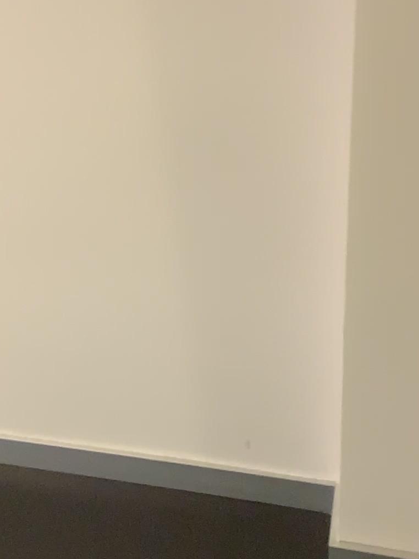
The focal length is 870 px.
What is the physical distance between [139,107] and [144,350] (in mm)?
460

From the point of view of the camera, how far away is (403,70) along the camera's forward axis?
0.94 meters

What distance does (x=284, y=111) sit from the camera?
1147 mm

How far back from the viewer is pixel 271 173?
1209mm

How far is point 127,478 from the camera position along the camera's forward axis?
1692mm

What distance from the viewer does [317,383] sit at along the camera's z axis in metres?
1.44

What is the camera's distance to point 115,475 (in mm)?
1694

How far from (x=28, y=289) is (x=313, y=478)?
0.61 metres

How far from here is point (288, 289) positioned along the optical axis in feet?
4.35

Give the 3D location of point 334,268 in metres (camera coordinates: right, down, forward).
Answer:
(0.18, -0.02, 1.29)

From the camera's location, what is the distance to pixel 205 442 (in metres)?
1.59

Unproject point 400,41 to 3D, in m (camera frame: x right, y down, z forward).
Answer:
(0.20, -0.25, 0.93)

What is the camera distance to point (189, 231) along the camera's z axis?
1.31 metres

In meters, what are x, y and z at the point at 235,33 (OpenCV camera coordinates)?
(0.03, -0.30, 1.10)
